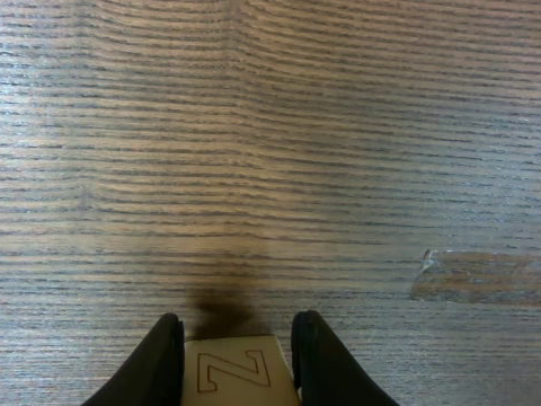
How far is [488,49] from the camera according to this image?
10.9 centimetres

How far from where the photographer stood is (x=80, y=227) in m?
0.098

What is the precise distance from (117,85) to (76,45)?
14 mm

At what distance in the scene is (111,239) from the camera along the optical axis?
10.0cm

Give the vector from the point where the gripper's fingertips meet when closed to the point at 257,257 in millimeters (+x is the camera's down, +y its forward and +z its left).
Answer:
(-18, 15, -5)

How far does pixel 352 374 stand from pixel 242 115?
69 mm

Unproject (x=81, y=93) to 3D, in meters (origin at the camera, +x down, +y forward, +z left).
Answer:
(-0.029, 0.092, 0.050)

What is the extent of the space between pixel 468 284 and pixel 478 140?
0.047m

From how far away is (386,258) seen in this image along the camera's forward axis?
0.117m

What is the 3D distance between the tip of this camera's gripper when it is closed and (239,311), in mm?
17

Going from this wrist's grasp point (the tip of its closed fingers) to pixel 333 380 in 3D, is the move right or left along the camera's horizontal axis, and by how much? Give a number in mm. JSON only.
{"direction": "right", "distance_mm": 19}

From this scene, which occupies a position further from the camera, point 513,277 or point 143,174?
point 513,277

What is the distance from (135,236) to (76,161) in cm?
2.6

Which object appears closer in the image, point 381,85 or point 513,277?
point 381,85

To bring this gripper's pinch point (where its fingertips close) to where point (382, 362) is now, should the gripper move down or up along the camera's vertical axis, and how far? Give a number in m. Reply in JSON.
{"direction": "down", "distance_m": 0.019}

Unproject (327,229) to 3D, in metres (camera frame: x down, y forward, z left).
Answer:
(0.008, 0.112, -0.017)

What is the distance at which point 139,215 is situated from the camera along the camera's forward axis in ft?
0.330

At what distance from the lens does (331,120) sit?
4.16 inches

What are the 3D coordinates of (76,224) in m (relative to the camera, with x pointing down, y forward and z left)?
(0.006, 0.098, 0.054)

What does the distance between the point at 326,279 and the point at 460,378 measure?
0.211ft

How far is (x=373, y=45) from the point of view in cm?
10.3

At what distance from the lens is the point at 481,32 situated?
0.108m

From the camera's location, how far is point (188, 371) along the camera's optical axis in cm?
9.3

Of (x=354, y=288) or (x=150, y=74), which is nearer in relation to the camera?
(x=150, y=74)

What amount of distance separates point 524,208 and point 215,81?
0.104 metres
